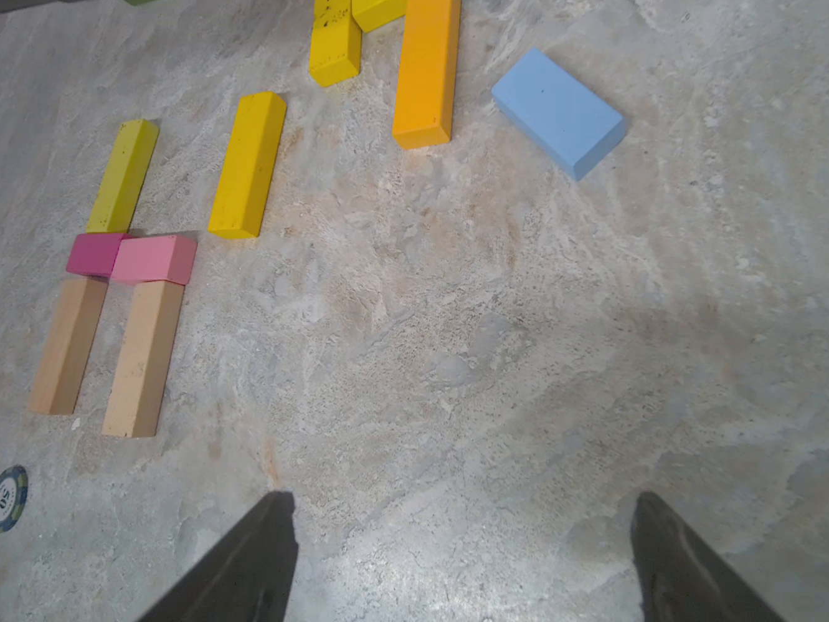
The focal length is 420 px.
(1) Say whether the lime bar is less than 20 cm from the pincer tips.
Solution: no
(2) Distance from the jaw tips to the pink block at <156, 258> along the approach axis?
Solution: roughly 19.0 cm
(3) can u tell if the magenta block at <94, 255> is left or right of gripper
Solution: left
(4) What forward distance along the gripper's axis separates the fingertips from the blue block at <558, 109>?
Solution: roughly 13.9 cm
(5) Which way, and how far, should the hand shift sideways to be centered on the pink block at <156, 258>?
Solution: left: 20.3 cm
(6) how far sideways is the blue block at <558, 109> from the tool tip
Solution: right: 4.4 cm
(7) Looking at the wrist camera feed, what's the up/down separation between the blue block at <558, 109> and the gripper's pointing line?
Solution: up: 6.3 cm
